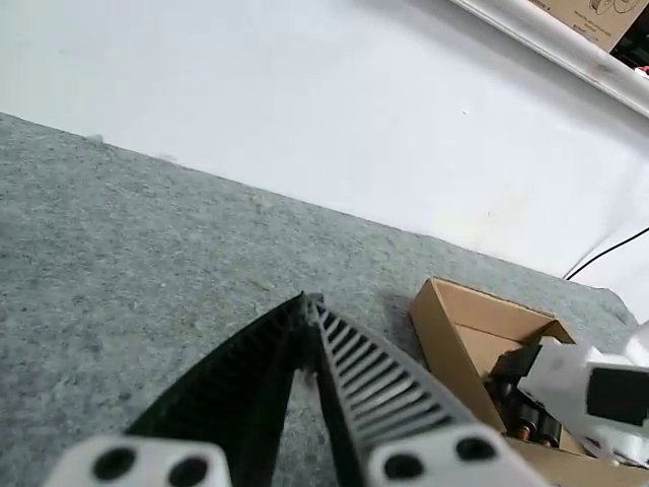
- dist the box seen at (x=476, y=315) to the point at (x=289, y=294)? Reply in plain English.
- The point at (x=289, y=294) lies at a distance from the box seen at (x=476, y=315) of about 185 mm.
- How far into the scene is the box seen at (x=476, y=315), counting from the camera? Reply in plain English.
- The z-distance from the camera to the box seen at (x=476, y=315) is 430 mm.
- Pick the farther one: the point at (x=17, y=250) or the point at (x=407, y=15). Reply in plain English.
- Between the point at (x=17, y=250) and the point at (x=407, y=15), the more distant from the lens is the point at (x=407, y=15).
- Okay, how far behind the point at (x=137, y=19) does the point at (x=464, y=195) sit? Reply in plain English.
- Along the optical axis, the point at (x=464, y=195) is offset behind the point at (x=137, y=19) by 190 mm.
